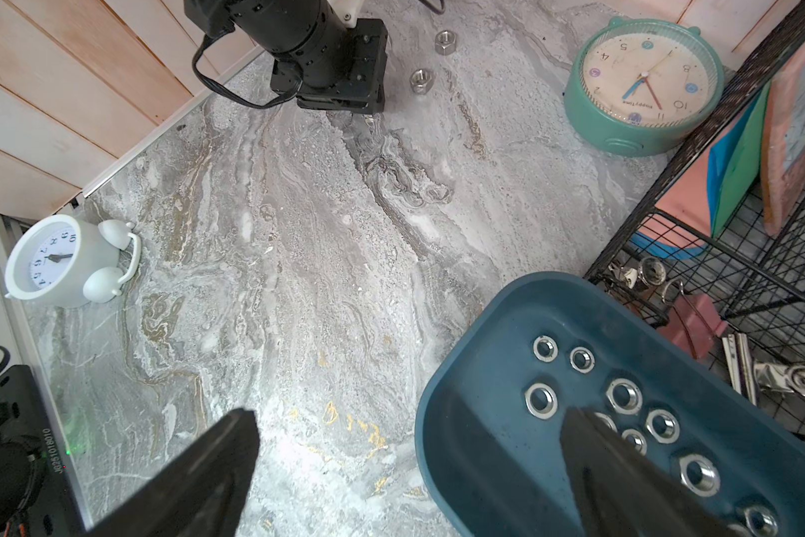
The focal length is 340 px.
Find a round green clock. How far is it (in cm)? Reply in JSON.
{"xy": [646, 83], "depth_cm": 31.3}
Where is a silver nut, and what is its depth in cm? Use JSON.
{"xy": [446, 39], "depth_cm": 41.1}
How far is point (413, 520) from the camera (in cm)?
25.5
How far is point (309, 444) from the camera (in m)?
0.28
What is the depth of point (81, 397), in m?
0.33
